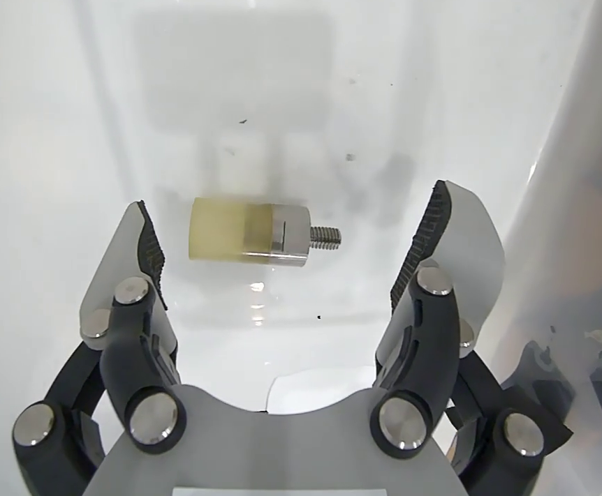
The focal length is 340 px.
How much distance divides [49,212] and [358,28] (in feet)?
0.466

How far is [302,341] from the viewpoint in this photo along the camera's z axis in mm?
199

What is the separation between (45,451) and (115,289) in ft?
0.112

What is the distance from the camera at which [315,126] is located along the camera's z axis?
0.401 feet

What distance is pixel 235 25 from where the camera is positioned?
9.9cm

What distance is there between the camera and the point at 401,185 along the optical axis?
0.461 feet

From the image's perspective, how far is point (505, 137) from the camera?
13.0 centimetres

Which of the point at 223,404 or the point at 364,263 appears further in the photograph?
the point at 364,263

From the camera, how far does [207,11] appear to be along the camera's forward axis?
0.314 feet

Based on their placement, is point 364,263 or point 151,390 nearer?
point 151,390

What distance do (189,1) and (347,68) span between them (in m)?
0.055

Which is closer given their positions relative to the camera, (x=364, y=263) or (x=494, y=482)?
(x=494, y=482)

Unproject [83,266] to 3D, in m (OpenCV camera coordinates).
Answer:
(-0.104, 0.010, 0.157)

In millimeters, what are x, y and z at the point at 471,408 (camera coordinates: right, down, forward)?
(38, 36, 82)

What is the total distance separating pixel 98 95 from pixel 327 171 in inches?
3.44

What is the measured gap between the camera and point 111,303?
8.6 centimetres

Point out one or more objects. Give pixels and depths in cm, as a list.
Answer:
- stud (254, 238): 12.1 cm

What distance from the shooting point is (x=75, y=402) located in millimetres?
77
